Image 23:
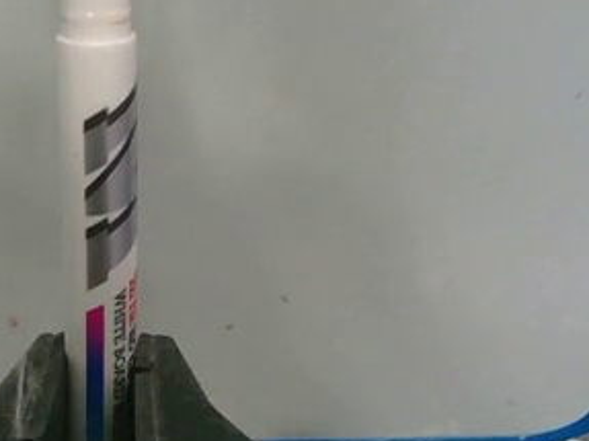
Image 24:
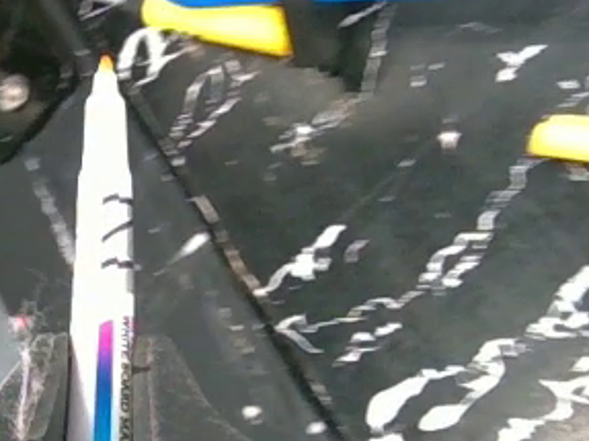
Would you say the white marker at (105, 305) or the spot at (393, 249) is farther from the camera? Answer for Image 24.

The spot at (393, 249).

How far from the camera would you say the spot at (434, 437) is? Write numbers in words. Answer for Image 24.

Thirty-two centimetres.

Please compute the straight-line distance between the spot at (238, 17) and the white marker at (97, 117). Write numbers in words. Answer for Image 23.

Three centimetres.

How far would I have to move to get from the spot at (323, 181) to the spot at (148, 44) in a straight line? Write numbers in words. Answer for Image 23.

Four centimetres.

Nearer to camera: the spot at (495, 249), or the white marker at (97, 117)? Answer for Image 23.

The white marker at (97, 117).

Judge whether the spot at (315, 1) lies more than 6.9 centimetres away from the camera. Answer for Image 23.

Yes.

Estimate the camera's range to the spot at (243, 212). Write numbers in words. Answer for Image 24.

Thirty-eight centimetres.

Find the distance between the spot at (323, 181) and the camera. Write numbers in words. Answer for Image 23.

Fifteen centimetres.

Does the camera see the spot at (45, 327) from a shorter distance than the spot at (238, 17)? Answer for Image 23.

No.

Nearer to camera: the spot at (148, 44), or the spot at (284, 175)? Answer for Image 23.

The spot at (148, 44).

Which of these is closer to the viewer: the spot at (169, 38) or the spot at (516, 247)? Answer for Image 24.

The spot at (516, 247).

